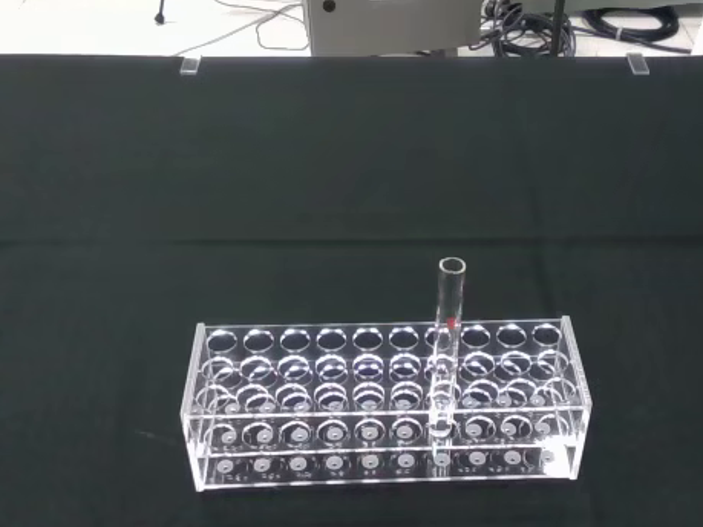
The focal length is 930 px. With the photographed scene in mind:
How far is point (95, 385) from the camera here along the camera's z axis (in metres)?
0.684

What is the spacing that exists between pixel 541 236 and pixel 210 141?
343 millimetres

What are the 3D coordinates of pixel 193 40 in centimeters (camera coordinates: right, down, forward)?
(-40.8, -58.0, 248.7)

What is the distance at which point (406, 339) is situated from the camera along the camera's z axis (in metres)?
0.618

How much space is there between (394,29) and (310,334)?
63.10 inches

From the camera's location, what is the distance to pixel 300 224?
0.831 meters

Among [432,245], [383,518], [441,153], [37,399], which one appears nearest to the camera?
[383,518]

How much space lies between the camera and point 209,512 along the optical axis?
0.598 metres

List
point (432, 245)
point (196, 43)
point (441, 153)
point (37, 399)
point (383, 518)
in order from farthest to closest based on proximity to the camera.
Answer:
point (196, 43)
point (441, 153)
point (432, 245)
point (37, 399)
point (383, 518)

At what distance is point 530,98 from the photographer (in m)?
0.999

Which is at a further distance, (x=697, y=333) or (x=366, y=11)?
(x=366, y=11)

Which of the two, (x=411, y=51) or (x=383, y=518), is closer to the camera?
(x=383, y=518)

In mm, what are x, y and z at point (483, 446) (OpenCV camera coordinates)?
(85, 119, 602)

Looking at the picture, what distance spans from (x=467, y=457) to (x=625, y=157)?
0.421m

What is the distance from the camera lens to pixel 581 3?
8.004 ft

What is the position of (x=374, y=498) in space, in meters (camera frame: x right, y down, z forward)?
(0.015, 0.152, 0.601)

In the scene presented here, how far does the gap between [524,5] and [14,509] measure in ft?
6.680

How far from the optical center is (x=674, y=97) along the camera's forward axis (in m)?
0.996

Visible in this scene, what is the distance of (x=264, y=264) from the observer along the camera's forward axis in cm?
78.8

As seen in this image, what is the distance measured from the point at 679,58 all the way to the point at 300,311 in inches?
23.40

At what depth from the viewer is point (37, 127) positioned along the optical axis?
95.8 cm

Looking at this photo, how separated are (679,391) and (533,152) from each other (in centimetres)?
32.6
